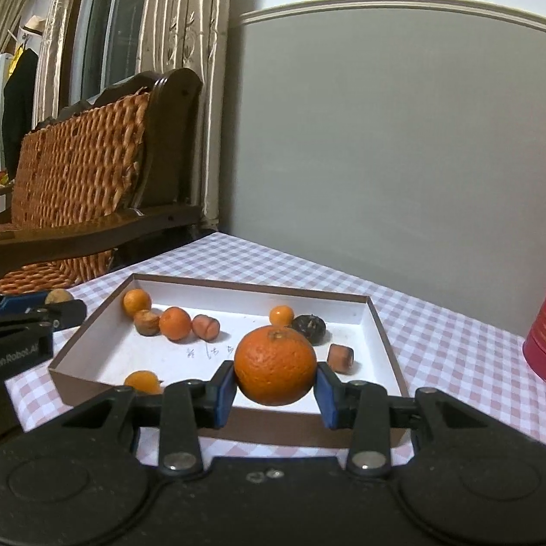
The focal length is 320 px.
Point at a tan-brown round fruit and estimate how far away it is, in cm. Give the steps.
Position in the image: (146, 322)
Endpoints: (146, 309), (146, 336)
Size in the image = 336 - 309 = 27 px
Real size ≈ 3.2 cm
Distance = focal length × real size / size in the image = 320 × 3.2 / 27 = 37.9 cm
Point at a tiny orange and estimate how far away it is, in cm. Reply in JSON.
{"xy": [282, 315], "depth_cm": 39.7}
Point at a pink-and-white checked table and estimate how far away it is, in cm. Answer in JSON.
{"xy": [456, 345], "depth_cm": 40.1}
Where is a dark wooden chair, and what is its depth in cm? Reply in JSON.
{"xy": [81, 172], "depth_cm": 76.9}
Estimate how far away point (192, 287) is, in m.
0.420
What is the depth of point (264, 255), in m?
0.637
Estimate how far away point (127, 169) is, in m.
0.627
